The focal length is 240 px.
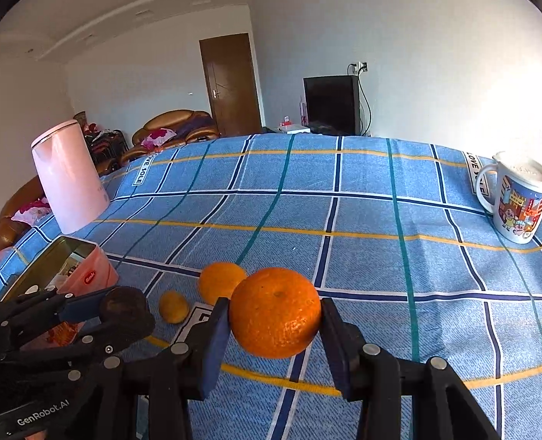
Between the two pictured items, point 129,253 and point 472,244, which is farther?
point 129,253

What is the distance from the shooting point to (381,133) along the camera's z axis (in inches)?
54.83

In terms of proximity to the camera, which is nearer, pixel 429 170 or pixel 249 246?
pixel 249 246

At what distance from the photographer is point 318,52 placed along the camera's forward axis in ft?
5.76

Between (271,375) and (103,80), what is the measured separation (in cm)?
483.4

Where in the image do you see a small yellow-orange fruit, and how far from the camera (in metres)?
(173, 306), 0.164 metres

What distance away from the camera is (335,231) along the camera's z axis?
0.24 m

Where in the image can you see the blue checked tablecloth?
(347, 216)

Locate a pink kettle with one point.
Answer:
(67, 178)

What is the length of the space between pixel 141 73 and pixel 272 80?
230.9 centimetres

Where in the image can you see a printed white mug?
(515, 205)

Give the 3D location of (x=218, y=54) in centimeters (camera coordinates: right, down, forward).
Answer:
(-94.7, -303.2, 341.5)

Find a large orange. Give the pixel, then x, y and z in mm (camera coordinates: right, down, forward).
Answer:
[275, 312], at (2, 39, 94)

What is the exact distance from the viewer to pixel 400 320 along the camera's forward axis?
0.459 feet

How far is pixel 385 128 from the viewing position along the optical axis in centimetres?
133.7

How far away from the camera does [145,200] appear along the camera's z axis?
389 mm

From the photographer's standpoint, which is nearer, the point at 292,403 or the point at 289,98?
the point at 292,403

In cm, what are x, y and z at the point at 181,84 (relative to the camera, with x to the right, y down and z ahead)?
(-156.8, -242.9, 345.8)

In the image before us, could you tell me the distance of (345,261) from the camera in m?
0.20

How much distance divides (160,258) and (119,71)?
4.58m

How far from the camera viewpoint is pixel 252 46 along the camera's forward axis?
349.1 centimetres

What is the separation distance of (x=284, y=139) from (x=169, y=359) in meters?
0.36
